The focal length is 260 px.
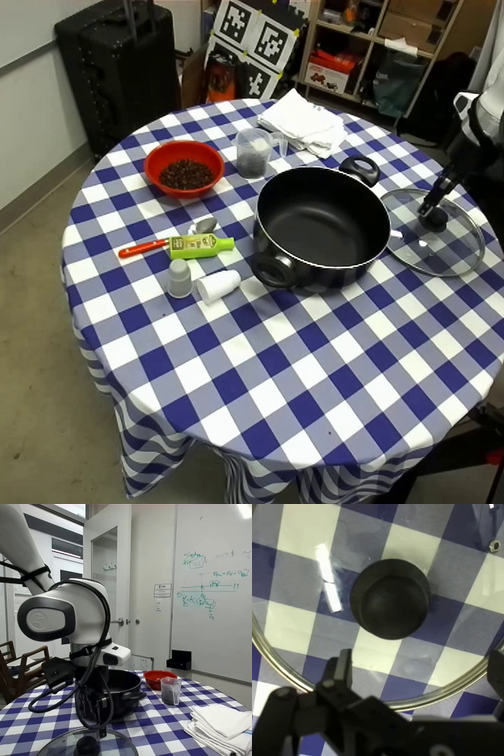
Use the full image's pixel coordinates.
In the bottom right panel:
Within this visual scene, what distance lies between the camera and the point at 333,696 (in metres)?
0.108

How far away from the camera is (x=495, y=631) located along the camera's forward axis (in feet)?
0.772

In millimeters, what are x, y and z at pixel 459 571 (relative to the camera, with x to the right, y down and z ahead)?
(67, -48, 212)

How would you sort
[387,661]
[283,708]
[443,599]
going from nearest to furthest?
[283,708] → [443,599] → [387,661]

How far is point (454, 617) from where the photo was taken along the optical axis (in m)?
0.228

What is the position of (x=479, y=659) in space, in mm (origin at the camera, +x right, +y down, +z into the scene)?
(96, 28, 247)

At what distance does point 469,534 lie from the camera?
0.659 ft

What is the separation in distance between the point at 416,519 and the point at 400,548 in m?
0.024

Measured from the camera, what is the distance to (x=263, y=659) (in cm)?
23.9

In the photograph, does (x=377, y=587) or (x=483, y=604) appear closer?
(x=377, y=587)

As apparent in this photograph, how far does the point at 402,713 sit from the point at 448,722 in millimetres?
186

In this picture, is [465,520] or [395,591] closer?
[395,591]

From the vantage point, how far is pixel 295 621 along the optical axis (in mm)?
224

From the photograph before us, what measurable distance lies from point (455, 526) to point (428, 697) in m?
0.157

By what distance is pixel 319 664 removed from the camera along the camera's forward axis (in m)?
0.242

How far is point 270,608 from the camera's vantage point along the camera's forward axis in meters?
0.218

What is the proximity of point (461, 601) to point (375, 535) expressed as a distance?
3.60 inches

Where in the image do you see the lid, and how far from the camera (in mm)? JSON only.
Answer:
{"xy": [293, 605], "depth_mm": 218}
